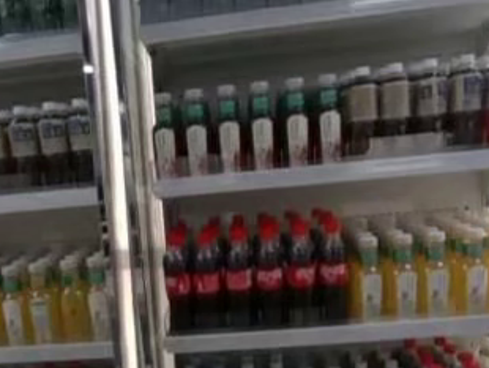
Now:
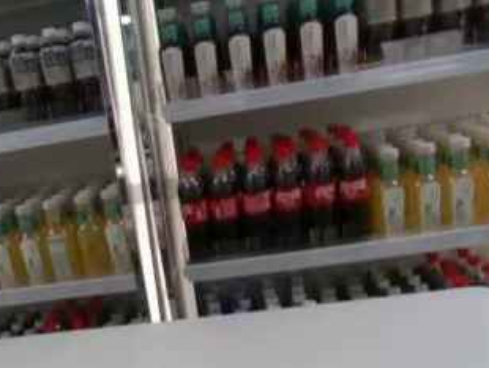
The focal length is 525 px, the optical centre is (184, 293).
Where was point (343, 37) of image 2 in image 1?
[327, 130]
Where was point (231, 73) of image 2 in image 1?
[220, 156]
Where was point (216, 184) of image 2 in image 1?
[200, 259]
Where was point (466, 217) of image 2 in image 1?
[441, 307]
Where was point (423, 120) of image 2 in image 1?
[403, 210]
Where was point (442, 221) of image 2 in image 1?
[418, 310]
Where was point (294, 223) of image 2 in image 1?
[274, 302]
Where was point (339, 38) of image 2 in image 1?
[324, 132]
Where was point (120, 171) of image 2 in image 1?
[107, 239]
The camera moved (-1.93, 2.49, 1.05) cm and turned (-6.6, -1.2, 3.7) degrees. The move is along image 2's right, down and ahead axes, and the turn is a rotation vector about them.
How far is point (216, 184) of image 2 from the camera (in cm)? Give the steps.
In image 1: (200, 259)
Lens distortion: small
With the camera's turn undone = (200, 259) rotated by (6.6, 1.2, -3.7) degrees = (207, 196)
Parallax in y = 196 - 184 = 12 px
Pixels from centre = 196 - 293 = -97 px
Depth = (focal length · move down - pixels from centre · move ahead) / parallax = (525 · 2.49 - (-97) · 1.05) / 12 = (1307.25 - (-101.85)) / 12 = 1409.1 / 12 = 117.4 cm
